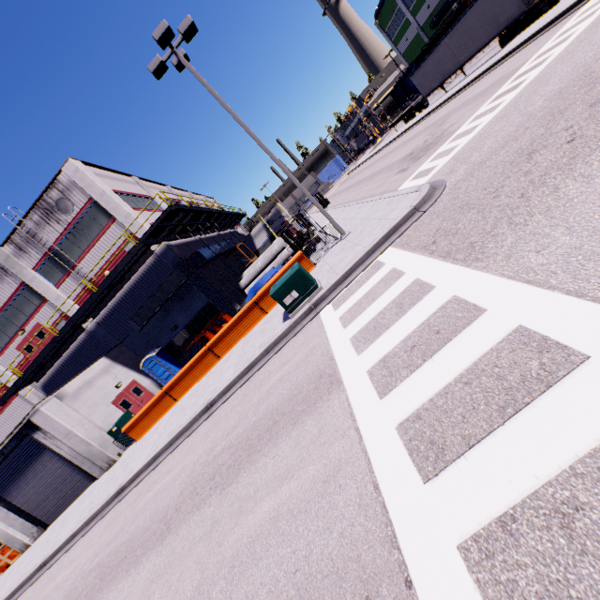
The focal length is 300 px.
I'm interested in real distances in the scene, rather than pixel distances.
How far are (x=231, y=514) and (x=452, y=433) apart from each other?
398 cm

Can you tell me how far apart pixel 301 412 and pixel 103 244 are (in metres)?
21.4

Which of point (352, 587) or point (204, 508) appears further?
point (204, 508)

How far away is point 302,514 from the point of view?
12.5 feet

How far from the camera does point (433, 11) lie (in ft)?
140

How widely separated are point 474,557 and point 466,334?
2.41 m

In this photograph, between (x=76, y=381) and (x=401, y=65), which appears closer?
(x=76, y=381)

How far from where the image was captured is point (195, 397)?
12.7m

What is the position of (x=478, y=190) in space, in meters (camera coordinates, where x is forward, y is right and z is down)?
(6.94, 4.13, -2.53)

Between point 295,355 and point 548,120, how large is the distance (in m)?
8.14

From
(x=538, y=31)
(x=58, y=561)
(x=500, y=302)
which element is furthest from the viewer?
(x=538, y=31)

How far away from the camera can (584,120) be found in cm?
563

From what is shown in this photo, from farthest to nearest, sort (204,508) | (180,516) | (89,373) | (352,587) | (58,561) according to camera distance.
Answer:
(89,373) > (58,561) > (180,516) > (204,508) > (352,587)

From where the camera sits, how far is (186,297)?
874 inches

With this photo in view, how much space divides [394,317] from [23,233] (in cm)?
2599

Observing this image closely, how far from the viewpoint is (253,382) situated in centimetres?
916

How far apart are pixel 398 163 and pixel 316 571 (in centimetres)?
2106

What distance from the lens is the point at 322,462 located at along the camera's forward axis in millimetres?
4227

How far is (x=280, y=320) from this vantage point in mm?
11258

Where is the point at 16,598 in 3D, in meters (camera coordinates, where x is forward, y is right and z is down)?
(11.84, -11.19, 11.78)

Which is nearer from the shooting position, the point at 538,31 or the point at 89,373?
the point at 538,31

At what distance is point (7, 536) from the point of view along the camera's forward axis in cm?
1700

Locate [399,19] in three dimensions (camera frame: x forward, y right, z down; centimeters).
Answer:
(4841, 1611, -4531)
